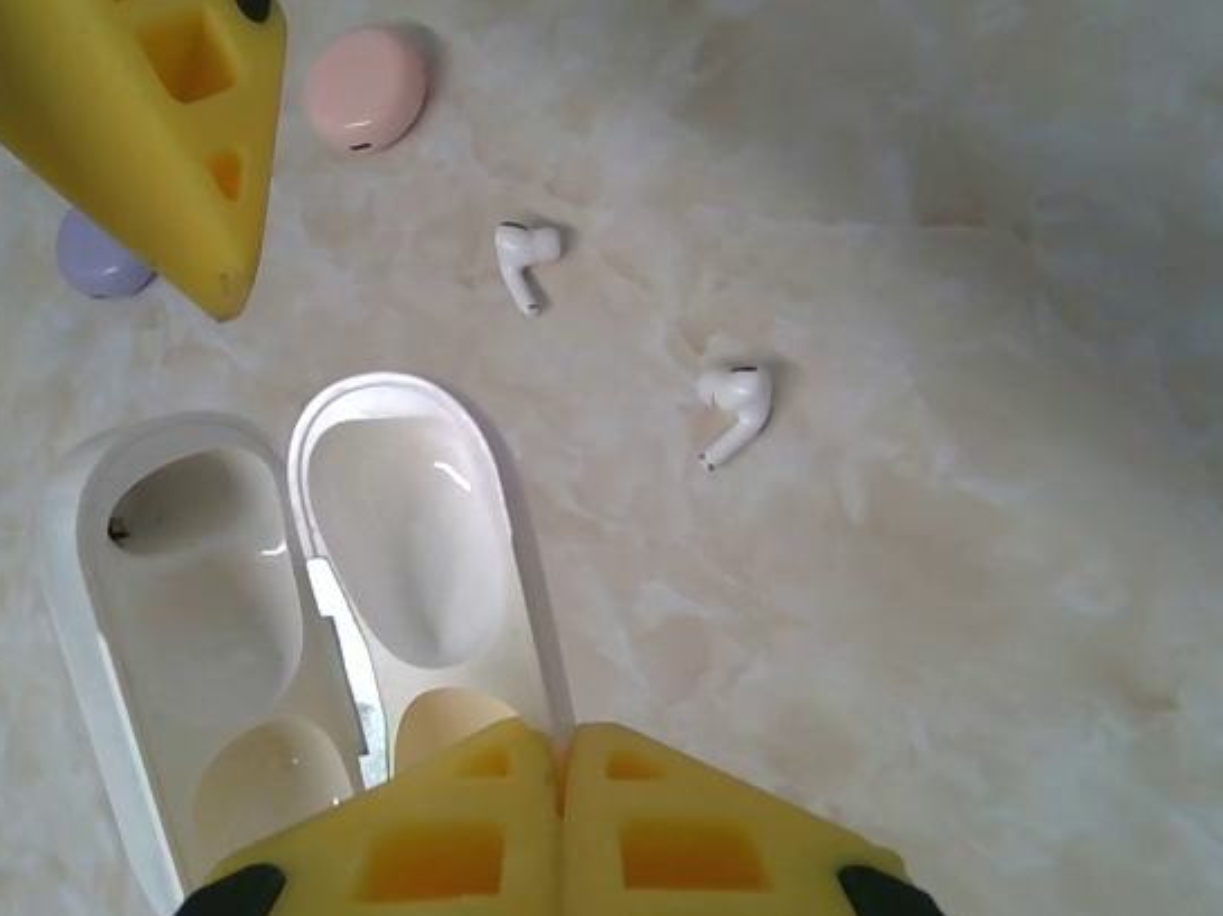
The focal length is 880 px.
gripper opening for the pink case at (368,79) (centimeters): 5
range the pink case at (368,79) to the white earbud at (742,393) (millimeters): 187
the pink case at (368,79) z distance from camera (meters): 0.33
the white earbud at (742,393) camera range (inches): 10
